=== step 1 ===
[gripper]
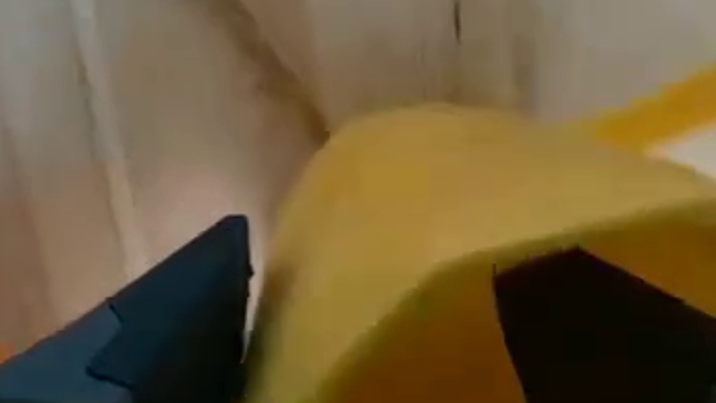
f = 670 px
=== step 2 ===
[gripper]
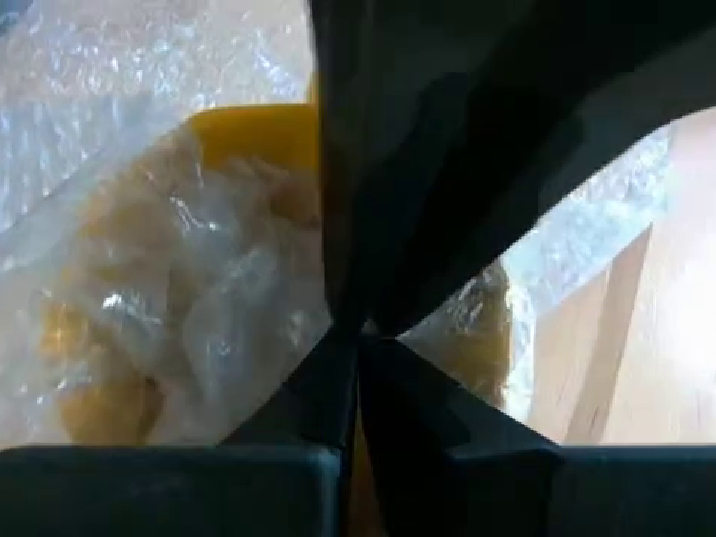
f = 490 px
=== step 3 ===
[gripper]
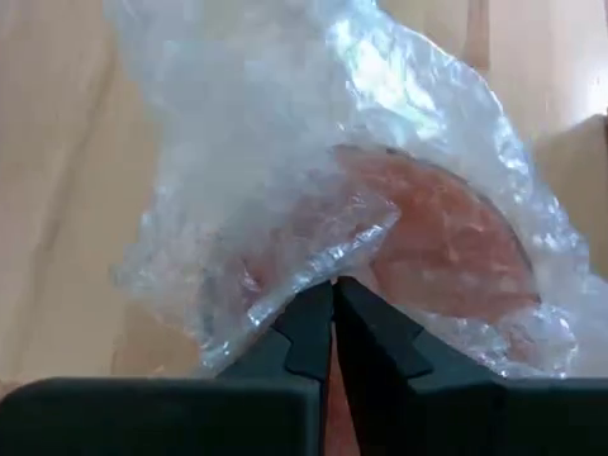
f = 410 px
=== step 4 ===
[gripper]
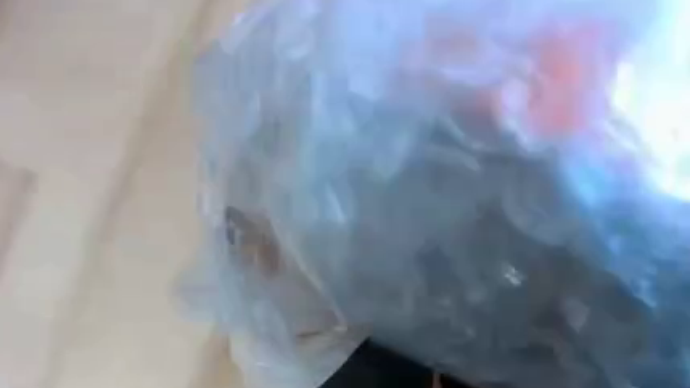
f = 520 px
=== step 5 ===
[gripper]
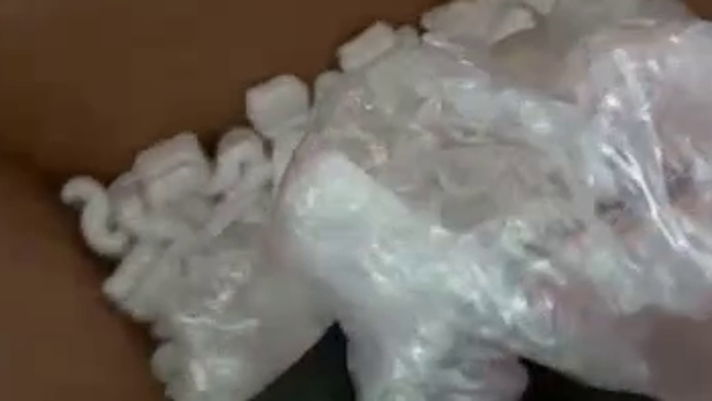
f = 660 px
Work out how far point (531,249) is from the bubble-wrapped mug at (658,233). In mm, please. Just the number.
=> 15
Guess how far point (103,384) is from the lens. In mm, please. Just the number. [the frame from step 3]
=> 35
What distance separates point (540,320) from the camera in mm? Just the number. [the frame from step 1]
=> 91
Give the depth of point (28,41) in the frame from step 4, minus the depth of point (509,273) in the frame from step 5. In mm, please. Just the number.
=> 87
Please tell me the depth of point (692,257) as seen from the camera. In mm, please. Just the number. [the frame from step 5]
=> 77
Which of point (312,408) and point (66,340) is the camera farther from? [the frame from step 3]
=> point (66,340)
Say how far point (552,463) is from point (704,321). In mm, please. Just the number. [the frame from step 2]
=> 168
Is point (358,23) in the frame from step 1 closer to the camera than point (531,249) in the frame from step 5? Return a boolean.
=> false
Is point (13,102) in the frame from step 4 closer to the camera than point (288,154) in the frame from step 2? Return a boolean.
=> false
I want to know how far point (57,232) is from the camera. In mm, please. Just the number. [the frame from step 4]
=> 165
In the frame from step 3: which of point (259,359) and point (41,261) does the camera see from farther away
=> point (41,261)
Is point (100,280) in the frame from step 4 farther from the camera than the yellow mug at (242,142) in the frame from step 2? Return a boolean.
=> true
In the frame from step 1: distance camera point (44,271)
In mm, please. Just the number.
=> 153
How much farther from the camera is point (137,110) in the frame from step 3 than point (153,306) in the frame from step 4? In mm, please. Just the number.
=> 48
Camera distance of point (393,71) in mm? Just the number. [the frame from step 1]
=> 146
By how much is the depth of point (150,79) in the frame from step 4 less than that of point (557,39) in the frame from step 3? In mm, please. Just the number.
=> 96
